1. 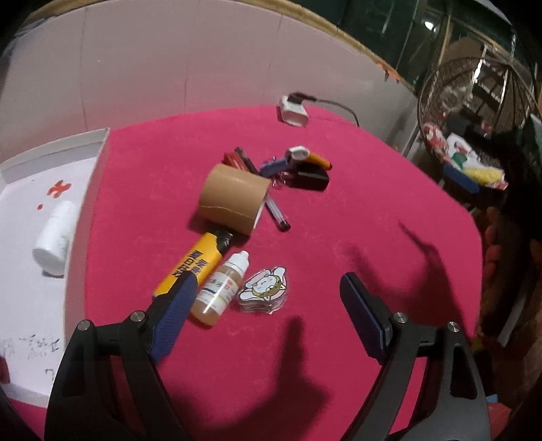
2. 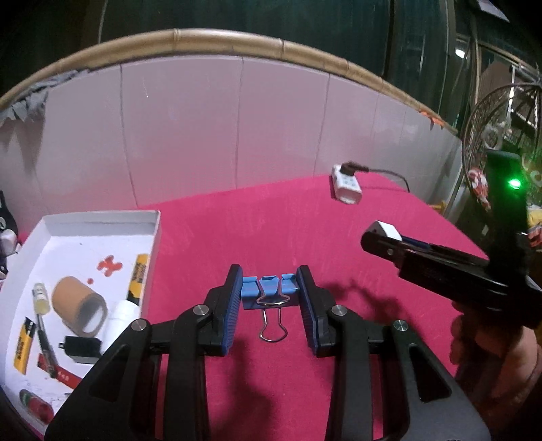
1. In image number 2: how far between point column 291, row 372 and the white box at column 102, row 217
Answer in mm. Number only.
310
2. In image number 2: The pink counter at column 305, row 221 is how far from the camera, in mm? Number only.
335
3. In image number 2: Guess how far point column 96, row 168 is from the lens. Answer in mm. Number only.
243
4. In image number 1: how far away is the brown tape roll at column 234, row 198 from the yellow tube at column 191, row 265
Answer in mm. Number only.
60
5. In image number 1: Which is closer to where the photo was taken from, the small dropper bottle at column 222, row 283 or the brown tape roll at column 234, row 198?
small dropper bottle
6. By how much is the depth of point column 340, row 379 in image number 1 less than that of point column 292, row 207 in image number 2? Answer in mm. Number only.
243
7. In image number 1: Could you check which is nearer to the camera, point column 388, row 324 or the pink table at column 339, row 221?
point column 388, row 324
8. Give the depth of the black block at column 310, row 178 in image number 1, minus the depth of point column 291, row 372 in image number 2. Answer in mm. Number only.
98
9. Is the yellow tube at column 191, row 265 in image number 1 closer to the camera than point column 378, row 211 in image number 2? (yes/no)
yes
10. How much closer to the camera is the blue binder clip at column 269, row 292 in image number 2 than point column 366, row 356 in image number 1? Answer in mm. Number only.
30
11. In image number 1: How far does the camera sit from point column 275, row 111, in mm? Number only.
434
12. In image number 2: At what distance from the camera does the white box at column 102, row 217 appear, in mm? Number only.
235
